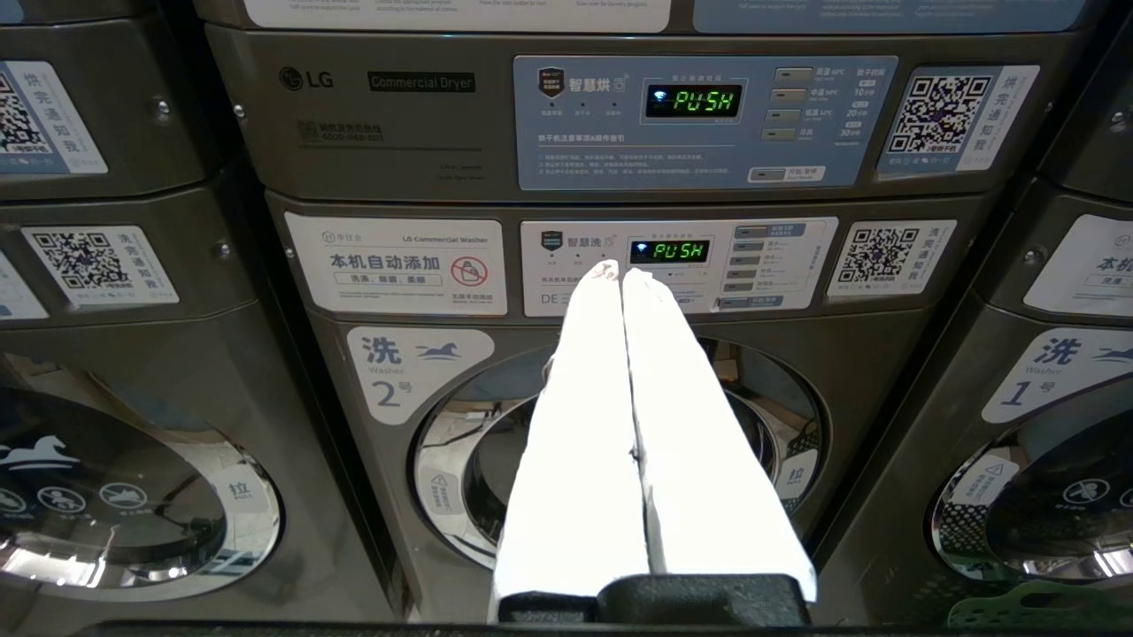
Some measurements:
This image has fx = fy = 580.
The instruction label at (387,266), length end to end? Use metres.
0.184

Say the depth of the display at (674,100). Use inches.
16.8

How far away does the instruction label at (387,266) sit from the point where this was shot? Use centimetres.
51.8

